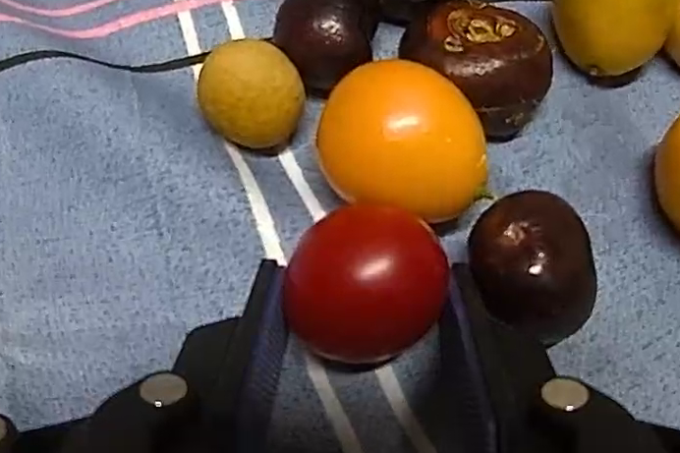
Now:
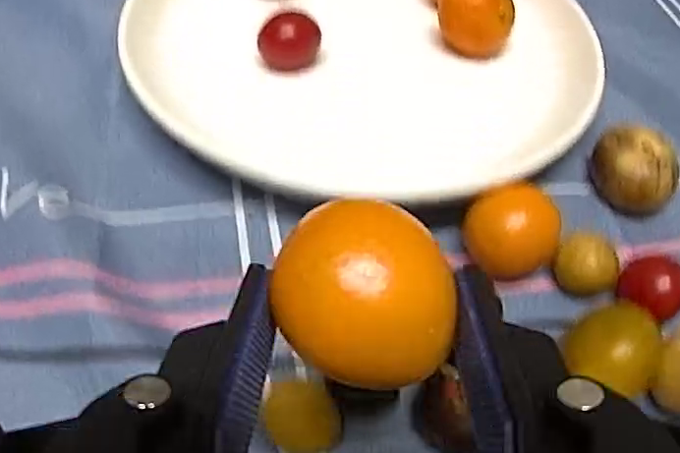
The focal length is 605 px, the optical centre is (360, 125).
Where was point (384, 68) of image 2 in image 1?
out of view
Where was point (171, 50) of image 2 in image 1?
out of view
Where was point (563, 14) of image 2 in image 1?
out of view
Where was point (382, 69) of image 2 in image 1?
out of view
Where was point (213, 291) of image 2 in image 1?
out of view
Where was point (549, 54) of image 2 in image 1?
out of view
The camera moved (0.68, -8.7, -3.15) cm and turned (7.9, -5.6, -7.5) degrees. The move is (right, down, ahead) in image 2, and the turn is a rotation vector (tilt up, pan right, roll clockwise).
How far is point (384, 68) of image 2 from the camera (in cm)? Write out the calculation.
Same point in image 1: out of view, so can't triangulate
Depth by eye ~ 32.5 cm
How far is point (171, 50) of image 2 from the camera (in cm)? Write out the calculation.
Same point in image 1: out of view, so can't triangulate
Depth by eye ~ 30.8 cm
